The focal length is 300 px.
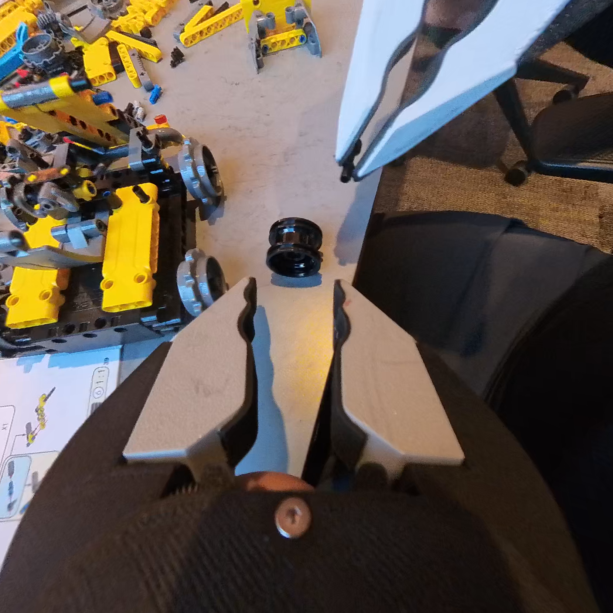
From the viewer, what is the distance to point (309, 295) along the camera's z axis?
17.3 centimetres

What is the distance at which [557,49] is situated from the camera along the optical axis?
1160 millimetres

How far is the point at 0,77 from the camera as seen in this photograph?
0.912 feet

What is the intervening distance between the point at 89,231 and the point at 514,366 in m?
0.289

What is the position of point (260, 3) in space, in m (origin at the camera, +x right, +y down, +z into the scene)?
(-0.037, -0.243, 0.239)

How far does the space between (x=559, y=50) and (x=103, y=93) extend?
168.8 cm

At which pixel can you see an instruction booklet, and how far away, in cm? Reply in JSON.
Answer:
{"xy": [18, 434], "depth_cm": 15.4}

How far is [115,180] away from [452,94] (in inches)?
7.10

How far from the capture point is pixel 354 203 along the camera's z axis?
0.194 m

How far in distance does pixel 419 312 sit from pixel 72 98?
26.9cm

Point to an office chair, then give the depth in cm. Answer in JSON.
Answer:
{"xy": [575, 139], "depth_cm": 24.7}

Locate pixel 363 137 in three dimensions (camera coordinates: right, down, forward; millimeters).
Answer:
(40, -120, 214)

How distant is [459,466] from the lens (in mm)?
62

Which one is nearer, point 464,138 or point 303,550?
point 303,550

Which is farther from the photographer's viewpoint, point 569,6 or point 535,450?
point 535,450

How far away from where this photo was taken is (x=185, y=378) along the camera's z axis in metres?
0.079

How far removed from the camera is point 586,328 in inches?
7.61

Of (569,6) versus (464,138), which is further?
(464,138)

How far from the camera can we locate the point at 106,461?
0.060 m
